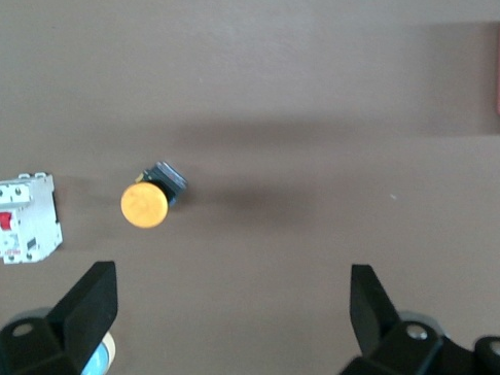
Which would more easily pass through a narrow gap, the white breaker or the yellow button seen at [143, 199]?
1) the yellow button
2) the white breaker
1
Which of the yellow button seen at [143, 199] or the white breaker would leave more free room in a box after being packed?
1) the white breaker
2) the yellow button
2
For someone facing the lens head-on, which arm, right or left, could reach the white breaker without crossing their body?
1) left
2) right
2
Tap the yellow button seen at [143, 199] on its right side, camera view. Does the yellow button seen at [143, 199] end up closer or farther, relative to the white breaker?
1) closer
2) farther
1
